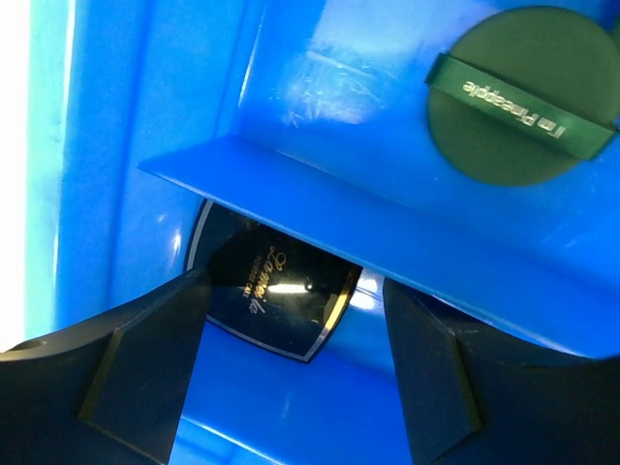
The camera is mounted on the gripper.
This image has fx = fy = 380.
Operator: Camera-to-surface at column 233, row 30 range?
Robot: 126 mm
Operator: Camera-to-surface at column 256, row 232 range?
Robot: 153 mm
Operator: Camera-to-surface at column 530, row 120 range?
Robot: 114 mm
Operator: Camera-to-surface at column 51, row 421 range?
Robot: 63 mm
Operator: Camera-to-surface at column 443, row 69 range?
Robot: 118 mm
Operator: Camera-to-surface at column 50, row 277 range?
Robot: 101 mm
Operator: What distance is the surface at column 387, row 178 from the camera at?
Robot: 142 mm
